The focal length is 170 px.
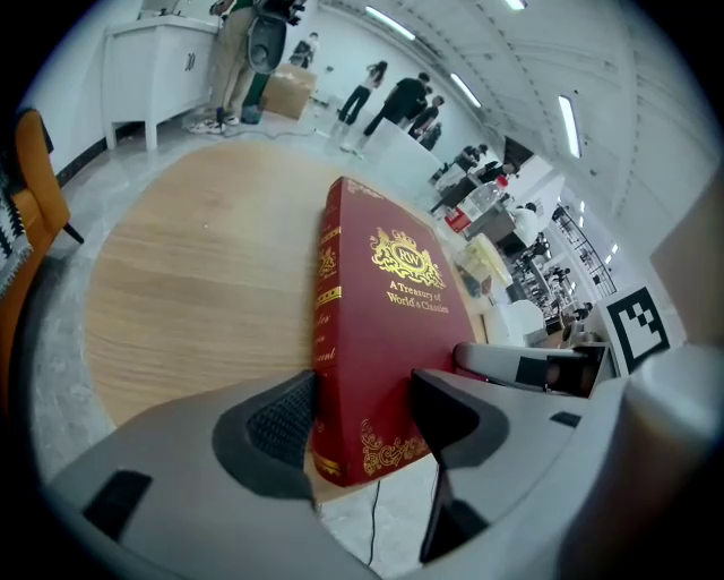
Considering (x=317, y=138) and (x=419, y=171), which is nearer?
(x=317, y=138)

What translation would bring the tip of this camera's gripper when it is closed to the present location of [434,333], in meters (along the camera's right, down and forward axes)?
(0.046, -0.019, 0.013)

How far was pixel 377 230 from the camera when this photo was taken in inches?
5.49

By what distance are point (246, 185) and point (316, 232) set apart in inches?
4.11

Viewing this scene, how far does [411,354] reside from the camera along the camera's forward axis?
10.6 centimetres

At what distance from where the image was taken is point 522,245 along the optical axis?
2.445 m

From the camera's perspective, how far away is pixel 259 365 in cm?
9.8

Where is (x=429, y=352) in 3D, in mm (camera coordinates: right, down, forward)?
(46, 46, 113)

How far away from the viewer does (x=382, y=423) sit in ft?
0.252

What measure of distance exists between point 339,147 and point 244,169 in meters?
2.159

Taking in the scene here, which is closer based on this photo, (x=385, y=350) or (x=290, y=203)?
(x=385, y=350)

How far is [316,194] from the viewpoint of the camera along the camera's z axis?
0.216 meters

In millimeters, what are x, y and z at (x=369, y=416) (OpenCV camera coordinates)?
(3, 66, 76)

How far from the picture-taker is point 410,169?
206.1 centimetres

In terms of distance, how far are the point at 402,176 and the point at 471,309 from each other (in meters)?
2.467

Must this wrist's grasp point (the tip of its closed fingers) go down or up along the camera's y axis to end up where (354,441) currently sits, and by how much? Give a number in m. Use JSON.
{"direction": "down", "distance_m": 0.020}

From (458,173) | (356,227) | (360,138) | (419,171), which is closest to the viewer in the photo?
(356,227)

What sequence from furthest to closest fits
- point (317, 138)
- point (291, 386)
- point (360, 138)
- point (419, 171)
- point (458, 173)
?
point (458, 173)
point (360, 138)
point (419, 171)
point (317, 138)
point (291, 386)

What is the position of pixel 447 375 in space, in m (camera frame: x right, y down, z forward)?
(0.042, 0.044, 0.077)

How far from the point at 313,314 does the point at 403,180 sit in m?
2.668

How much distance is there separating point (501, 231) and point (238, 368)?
2.408m

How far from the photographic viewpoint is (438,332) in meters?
0.125

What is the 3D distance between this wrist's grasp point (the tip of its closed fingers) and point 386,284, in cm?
5.7

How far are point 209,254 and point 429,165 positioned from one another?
278.1cm

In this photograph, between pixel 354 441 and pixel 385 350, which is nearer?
pixel 354 441

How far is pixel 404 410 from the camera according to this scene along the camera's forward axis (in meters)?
0.086

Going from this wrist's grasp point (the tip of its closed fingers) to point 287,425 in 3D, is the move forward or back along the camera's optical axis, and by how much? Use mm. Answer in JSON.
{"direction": "back", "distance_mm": 54}
